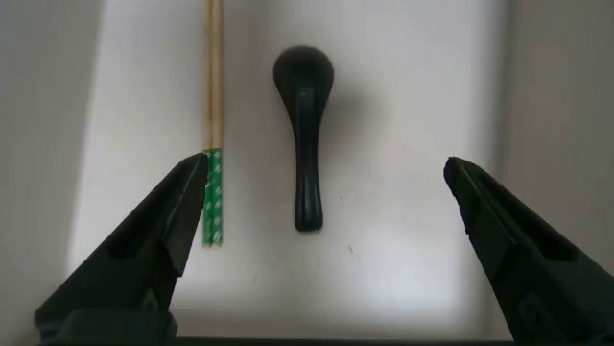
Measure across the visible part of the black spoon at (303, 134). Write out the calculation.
Actual size ≈ 14.7 cm
Endpoints: (303, 46), (303, 232)
Size in the image = 232 − 46 = 186 px
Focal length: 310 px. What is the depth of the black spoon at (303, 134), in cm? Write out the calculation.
Depth = focal length × actual size / size in the image = 310 × 14.7 / 186 = 24.5 cm
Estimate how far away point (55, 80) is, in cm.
20.2
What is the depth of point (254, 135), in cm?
25.5
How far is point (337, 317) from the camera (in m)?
0.251
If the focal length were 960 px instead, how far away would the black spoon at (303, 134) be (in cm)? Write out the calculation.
Depth = focal length × actual size / size in the image = 960 × 14.7 / 186 = 75.9 cm
